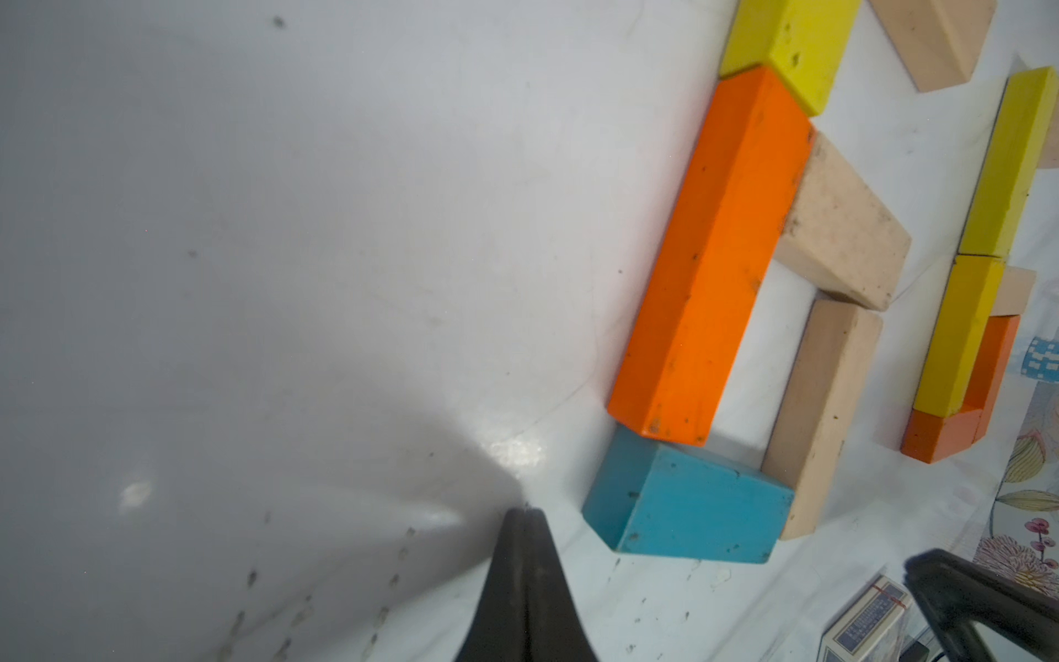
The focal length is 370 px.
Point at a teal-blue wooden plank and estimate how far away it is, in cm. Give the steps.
Position in the image: (687, 503)
Endpoints: (672, 556), (703, 452)
Apparent size = √((703 - 672)² + (556 - 452)²) = 109 px
True size ≈ 3.0 cm
Distance = focal length · true size / apparent size = 370 · 3.0 / 109 = 10.2 cm
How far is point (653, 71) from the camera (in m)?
0.086
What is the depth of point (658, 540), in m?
0.102
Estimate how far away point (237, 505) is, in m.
0.066
